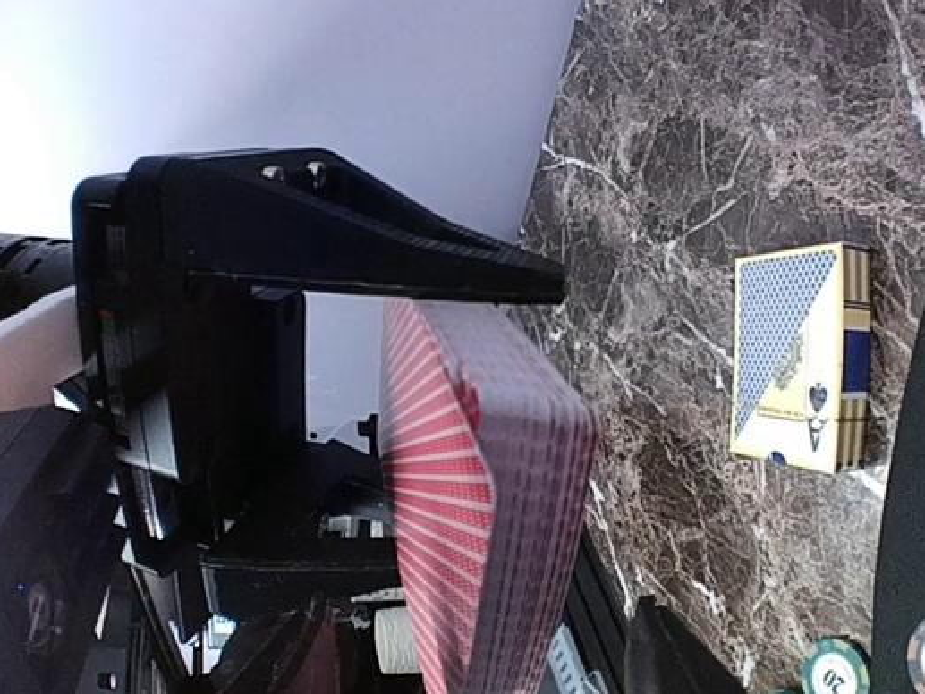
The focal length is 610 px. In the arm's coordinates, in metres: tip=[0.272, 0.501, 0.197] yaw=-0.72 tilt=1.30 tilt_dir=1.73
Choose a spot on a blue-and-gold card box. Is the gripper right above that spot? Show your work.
Blue-and-gold card box: pixel (800, 353)
Going straight down, the gripper lands at: (483, 637)
Error right in the image: about -0.071 m, after correcting for the viewing angle (in raw pixels, the point is right of the landing spot)
Error up in the image: about 0.068 m
Image right, in the arm's axes = (cos(yaw), sin(yaw)) = (cos(-0.72), sin(-0.72)) = (0.752, -0.659)
Image up, in the arm's axes = (-sin(yaw), cos(yaw)) = (0.659, 0.752)
Move = error right * image right + error up * image up = -0.071 * (0.752, -0.659) + 0.068 * (0.659, 0.752) = (-0.009, 0.098) m
Goal = tip + move = (0.272, 0.501) + (-0.009, 0.098) = (0.263, 0.599) m
Distance to move = sqrt((-0.009)^2 + 0.098^2) = 0.098 m
Lined up (within 0.02 m)? 0.098 >= 0.02, so no
